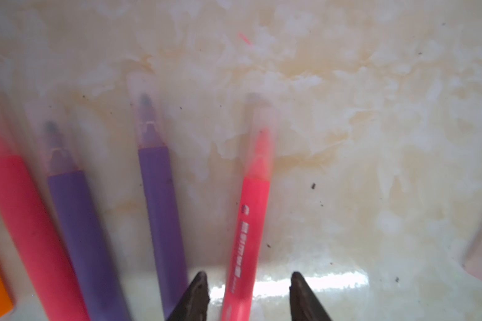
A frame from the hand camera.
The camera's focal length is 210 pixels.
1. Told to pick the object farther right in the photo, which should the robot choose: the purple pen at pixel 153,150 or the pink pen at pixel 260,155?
the pink pen
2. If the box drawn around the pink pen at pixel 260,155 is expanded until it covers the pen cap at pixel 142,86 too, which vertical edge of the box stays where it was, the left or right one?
right
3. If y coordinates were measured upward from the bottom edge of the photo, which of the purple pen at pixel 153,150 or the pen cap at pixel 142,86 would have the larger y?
the pen cap
